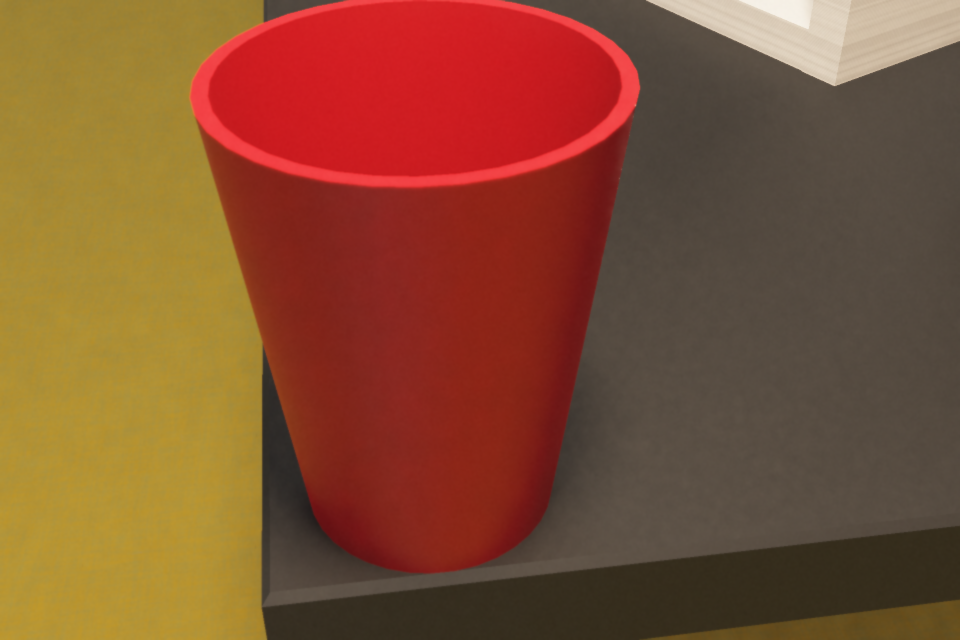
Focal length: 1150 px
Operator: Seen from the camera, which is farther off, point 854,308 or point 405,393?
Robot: point 854,308
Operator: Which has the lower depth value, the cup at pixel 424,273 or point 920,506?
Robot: cup at pixel 424,273
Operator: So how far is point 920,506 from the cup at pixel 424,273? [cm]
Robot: 13.9
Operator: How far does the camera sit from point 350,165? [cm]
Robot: 24.8
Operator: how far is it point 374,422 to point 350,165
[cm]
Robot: 6.4
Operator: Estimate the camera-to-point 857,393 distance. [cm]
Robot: 29.0
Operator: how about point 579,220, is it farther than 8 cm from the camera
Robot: Yes.
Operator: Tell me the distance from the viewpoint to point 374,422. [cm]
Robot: 21.2
